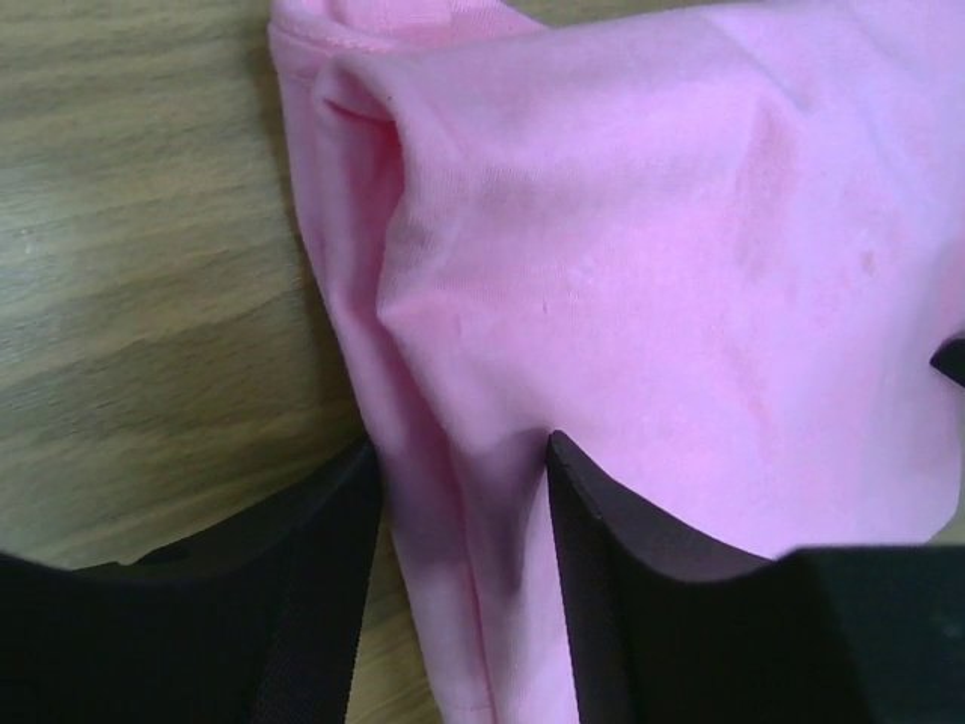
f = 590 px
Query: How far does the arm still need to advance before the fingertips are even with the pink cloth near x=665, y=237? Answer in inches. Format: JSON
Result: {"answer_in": 1.6}
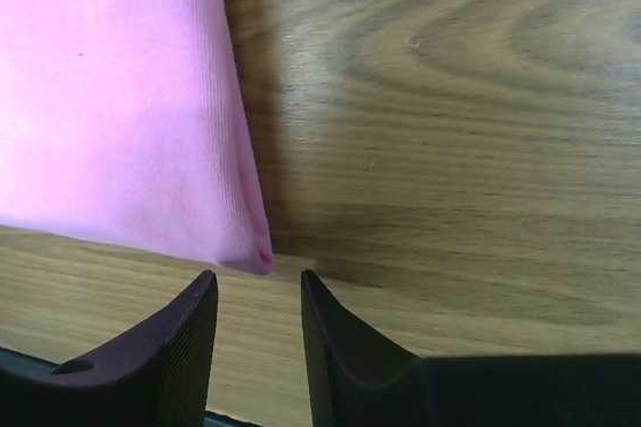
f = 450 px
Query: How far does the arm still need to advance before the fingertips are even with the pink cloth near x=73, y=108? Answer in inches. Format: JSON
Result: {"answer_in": 1.2}
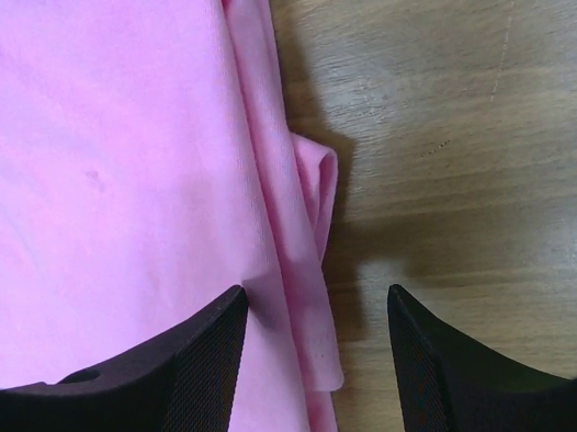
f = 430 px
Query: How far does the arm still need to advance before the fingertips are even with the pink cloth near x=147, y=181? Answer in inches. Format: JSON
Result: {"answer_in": 1.1}
